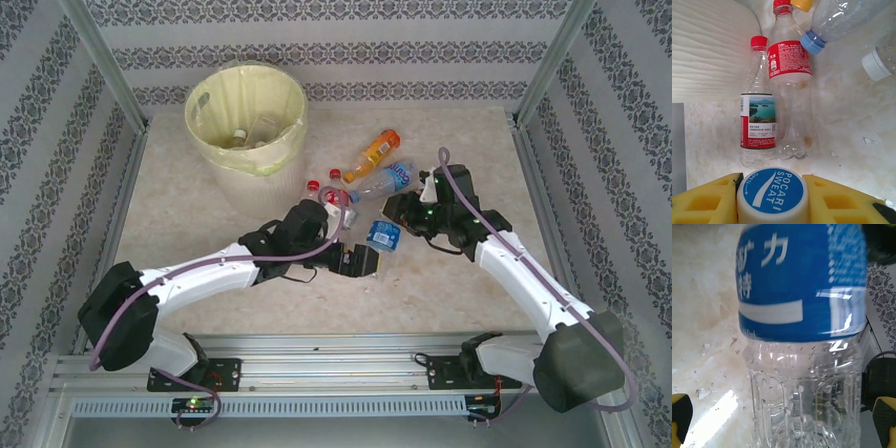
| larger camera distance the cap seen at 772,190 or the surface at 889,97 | The surface at 889,97 |
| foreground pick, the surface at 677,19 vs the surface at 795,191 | The surface at 795,191 |
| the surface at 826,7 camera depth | 21.5 cm |
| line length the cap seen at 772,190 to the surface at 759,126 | 22.2 cm |
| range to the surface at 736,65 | 33.0 cm |
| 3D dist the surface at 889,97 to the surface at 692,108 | 60.5 cm |
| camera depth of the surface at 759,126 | 29.5 cm |
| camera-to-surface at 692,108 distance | 62.6 cm |
